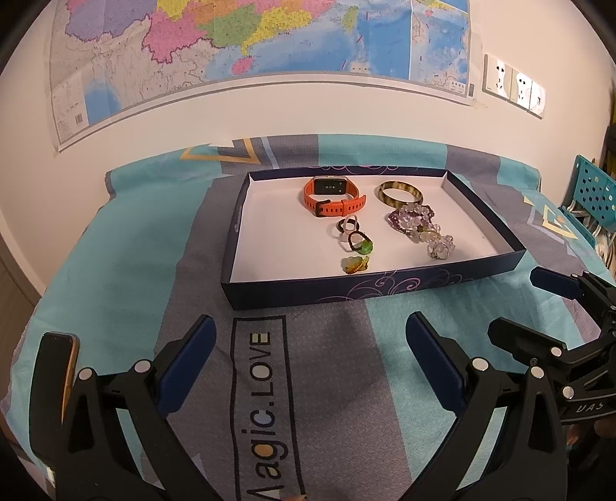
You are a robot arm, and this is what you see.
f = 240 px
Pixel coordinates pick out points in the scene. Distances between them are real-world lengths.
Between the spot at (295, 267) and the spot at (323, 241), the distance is 0.043 meters.
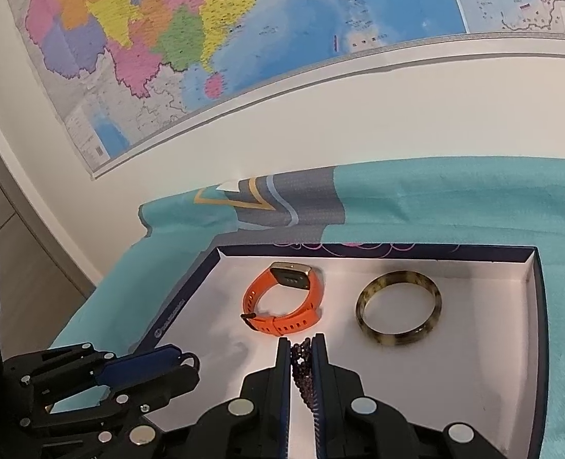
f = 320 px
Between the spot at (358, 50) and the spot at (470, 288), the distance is 0.220 meters.
